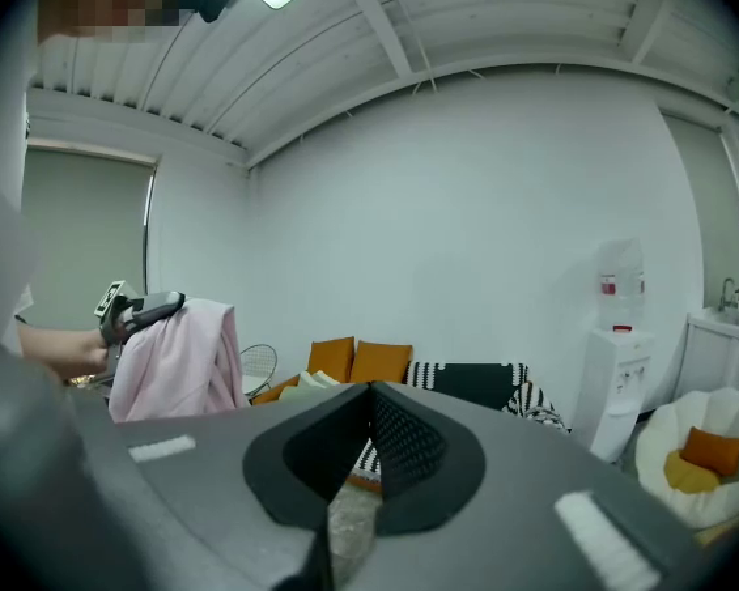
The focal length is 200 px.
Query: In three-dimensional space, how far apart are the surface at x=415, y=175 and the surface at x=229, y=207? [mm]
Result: around 2119 mm
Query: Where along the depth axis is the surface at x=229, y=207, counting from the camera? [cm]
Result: around 195.3 cm
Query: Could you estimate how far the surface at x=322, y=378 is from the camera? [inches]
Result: around 56.0 in
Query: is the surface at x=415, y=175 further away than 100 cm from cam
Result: yes
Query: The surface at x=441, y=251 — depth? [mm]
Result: around 1303 mm
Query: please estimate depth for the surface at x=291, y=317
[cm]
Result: around 197.4 cm
